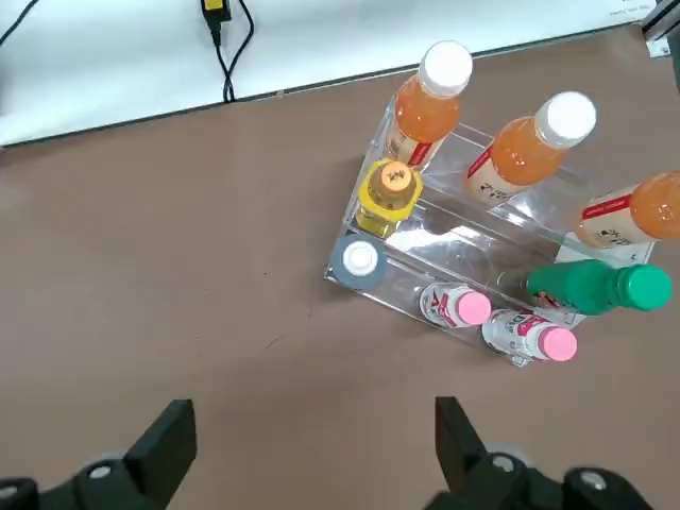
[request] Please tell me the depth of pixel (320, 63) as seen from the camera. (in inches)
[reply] about 28.3 in
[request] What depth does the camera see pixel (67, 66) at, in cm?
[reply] about 72.6 cm
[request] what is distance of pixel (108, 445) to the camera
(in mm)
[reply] about 672 mm
